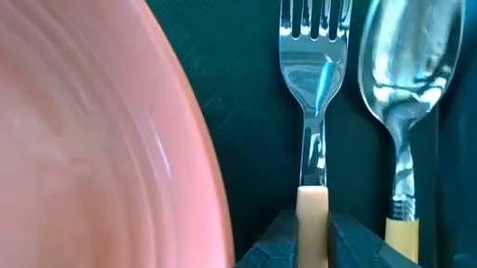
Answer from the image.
how far left-right is the spoon relative to the hand
Tell me briefly.
Answer:
I'd say 4 cm to the right.
For a straight-on approach to the fork, what lateral and vertical repositioning does the gripper need first? Tell me briefly.
Answer:
Correction is 0 cm to the right and 6 cm up.
What's the z-distance of the spoon from the camera? Tell me briefly.
Answer:
The spoon sits about 12 cm away.
Wrist camera view: which way, up or down, to aim the gripper at the spoon? Tell me briefly.
Answer:
Go up.
please estimate depth for the fork
Tell me briefly.
Answer:
The fork sits about 11 cm away.
